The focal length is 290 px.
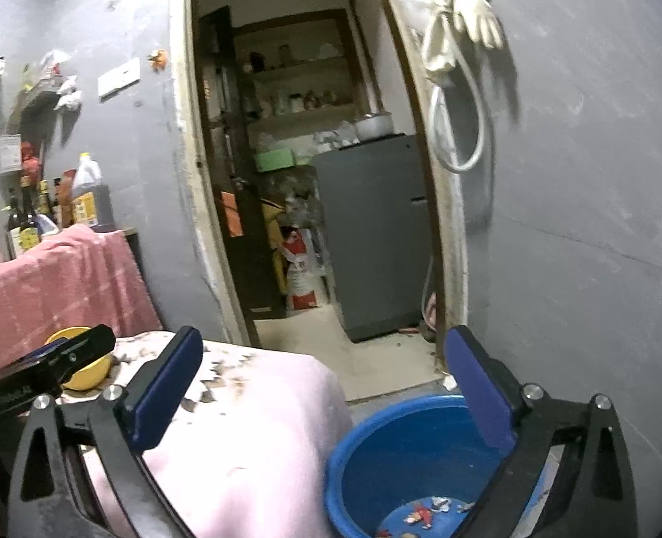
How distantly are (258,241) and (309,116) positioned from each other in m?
1.003

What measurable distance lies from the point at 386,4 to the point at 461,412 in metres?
1.145

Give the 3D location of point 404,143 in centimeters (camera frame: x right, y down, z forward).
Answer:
(30.6, -51.1, 109.9)

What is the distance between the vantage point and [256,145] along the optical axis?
188.8cm

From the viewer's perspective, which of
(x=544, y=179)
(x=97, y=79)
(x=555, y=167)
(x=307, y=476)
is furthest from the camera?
(x=97, y=79)

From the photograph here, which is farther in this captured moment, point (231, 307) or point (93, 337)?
point (231, 307)

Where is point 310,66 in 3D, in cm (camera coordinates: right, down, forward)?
(-13.8, -144.3, 171.8)

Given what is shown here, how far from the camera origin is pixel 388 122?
1.193 meters

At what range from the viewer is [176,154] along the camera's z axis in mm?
699

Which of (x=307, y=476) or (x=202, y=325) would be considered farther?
(x=202, y=325)

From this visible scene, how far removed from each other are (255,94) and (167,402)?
7.077 ft

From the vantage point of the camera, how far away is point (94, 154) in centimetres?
65.6

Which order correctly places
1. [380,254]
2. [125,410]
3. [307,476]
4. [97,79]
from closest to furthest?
[125,410] < [307,476] < [97,79] < [380,254]

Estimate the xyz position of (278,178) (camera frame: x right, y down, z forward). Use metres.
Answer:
(-0.347, -0.593, 1.840)

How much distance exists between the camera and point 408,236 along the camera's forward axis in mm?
1195

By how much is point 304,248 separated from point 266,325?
511 millimetres

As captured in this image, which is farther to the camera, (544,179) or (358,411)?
(358,411)

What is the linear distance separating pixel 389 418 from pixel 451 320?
627 millimetres

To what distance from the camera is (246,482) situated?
22.6cm

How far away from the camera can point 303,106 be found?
1824 millimetres

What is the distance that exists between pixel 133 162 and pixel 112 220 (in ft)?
0.637

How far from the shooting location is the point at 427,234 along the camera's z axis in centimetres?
120.0

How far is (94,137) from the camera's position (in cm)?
63.9
